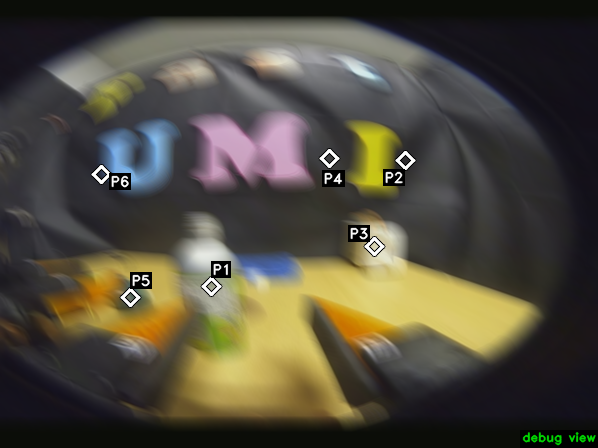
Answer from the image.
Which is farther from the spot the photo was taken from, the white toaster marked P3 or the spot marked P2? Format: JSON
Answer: {"value": "spot marked P2"}
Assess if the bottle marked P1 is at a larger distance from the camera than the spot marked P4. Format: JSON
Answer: {"value": false}
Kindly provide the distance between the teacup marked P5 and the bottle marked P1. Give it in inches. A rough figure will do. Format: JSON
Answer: {"value_in": 8}
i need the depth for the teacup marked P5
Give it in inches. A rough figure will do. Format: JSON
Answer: {"value_in": 8}
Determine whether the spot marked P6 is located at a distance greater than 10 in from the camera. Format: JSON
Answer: {"value": true}
